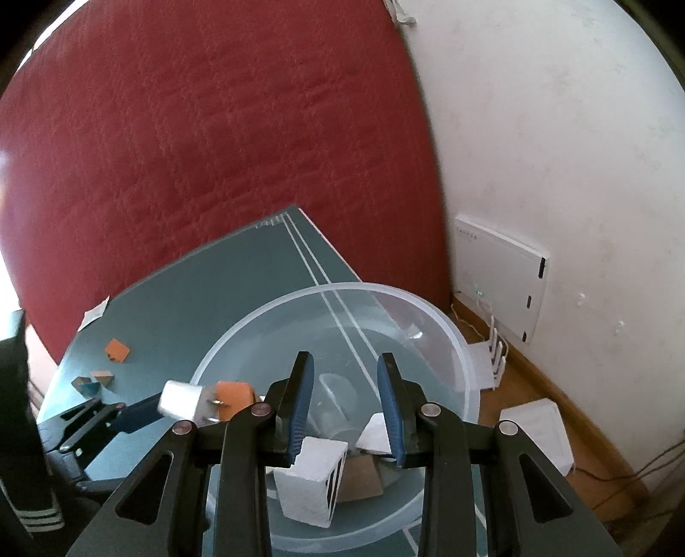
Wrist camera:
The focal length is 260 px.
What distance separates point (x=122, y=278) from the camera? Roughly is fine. 57 centimetres
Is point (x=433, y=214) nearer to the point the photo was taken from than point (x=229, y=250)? no
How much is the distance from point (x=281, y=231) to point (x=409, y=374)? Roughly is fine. 40 centimetres
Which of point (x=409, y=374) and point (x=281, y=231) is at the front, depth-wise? point (x=409, y=374)
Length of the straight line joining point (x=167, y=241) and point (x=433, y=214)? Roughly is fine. 80 centimetres
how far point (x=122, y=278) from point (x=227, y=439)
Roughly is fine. 79 centimetres
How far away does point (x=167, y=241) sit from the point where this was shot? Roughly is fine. 58 centimetres
